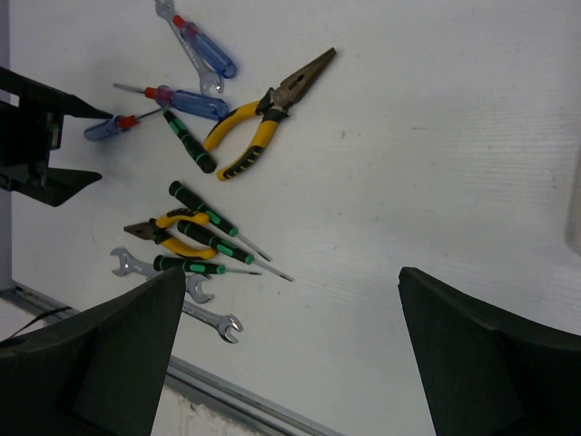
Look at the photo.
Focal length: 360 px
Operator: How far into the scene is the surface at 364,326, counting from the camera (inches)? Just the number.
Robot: 11.9
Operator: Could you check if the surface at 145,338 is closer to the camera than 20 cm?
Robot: yes
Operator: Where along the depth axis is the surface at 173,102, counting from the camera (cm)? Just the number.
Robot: 38.7
